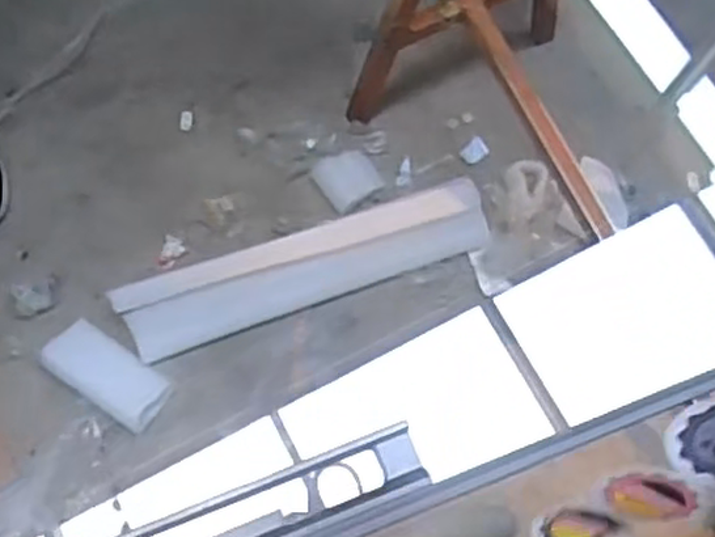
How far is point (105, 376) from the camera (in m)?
1.284
